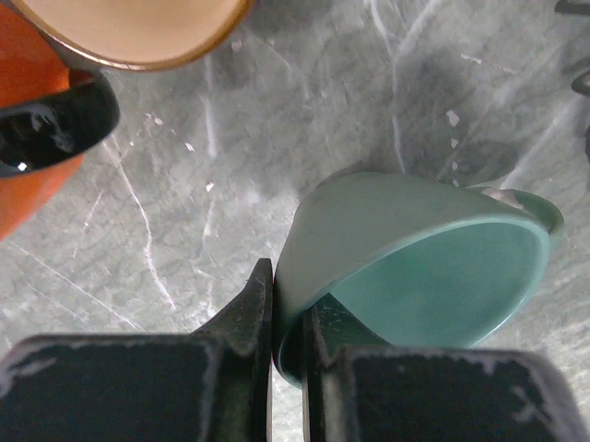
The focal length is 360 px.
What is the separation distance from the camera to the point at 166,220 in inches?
7.05

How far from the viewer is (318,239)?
0.111 m

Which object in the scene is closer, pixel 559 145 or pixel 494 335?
pixel 559 145

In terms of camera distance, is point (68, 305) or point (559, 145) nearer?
point (559, 145)

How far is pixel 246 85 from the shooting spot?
0.141 m

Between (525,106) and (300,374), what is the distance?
133 mm

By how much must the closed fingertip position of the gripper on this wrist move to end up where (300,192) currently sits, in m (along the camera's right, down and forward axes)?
(0.002, -0.033, 0.018)

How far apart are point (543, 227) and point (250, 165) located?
0.112 meters

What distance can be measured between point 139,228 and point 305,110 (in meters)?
0.103

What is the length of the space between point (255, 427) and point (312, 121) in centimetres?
11.4

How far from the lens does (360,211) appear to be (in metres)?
0.113

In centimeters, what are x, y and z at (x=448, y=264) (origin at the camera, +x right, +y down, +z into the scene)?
(6.3, 1.7, 14.7)

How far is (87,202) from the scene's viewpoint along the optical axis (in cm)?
17.5

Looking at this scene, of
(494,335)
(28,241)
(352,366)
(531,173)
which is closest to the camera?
(352,366)

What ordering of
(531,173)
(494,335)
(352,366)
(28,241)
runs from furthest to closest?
(494,335), (28,241), (531,173), (352,366)

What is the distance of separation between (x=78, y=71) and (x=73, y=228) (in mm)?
91

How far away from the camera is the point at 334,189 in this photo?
0.142 metres

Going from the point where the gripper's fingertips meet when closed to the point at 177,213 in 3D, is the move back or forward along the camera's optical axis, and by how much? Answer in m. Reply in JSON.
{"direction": "forward", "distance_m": 0.027}

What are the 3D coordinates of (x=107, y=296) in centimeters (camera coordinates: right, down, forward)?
(-11.0, 4.3, 21.1)

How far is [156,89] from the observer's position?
14.4 centimetres

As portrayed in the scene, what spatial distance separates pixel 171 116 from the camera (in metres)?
0.149

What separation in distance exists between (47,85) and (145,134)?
0.133 ft

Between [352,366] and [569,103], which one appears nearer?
[352,366]

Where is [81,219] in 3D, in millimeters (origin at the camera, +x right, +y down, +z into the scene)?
(-107, -2, 181)

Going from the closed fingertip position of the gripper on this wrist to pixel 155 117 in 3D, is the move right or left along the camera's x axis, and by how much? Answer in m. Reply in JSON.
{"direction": "left", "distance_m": 0.059}

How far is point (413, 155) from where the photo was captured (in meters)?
0.155

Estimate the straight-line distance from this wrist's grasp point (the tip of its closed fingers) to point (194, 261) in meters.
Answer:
0.070
